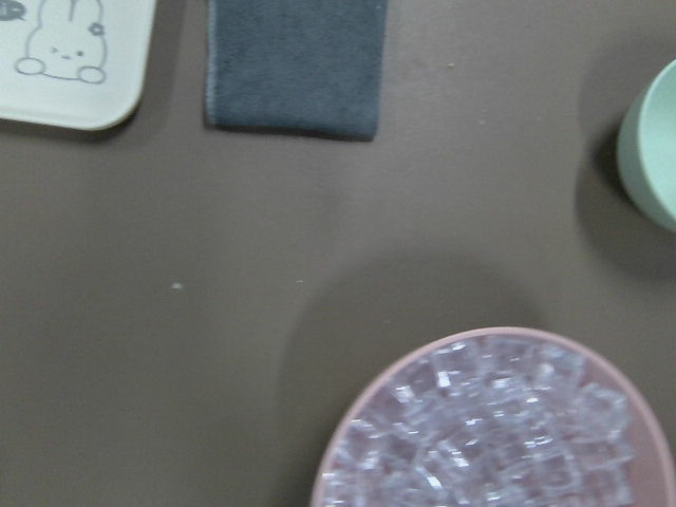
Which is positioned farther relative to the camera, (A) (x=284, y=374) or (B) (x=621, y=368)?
(B) (x=621, y=368)

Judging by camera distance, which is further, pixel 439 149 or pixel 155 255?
pixel 439 149

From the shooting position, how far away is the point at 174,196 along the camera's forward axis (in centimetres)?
34.3

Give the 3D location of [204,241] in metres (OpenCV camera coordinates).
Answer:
(-0.095, -0.007, 0.343)

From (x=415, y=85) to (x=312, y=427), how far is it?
26.1 centimetres

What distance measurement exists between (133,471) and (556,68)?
42.6 centimetres

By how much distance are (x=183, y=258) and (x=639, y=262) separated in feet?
1.124

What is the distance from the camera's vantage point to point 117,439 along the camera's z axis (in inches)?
12.87

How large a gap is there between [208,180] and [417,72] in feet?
0.575

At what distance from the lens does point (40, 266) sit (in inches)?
12.98

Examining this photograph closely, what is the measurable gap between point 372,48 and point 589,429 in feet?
0.961

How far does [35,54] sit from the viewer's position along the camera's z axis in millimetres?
337

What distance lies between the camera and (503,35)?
1.241 ft

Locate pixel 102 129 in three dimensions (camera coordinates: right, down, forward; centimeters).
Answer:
(-16.2, -8.4, 33.4)

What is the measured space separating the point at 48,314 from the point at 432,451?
0.266m

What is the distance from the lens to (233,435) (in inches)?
13.19

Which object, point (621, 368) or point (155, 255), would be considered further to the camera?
point (621, 368)

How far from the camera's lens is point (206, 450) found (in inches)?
13.09

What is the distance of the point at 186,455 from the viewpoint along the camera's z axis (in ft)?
1.086

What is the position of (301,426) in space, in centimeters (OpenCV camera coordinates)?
(-2.6, 12.1, 34.0)

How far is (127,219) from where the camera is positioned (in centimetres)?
33.8
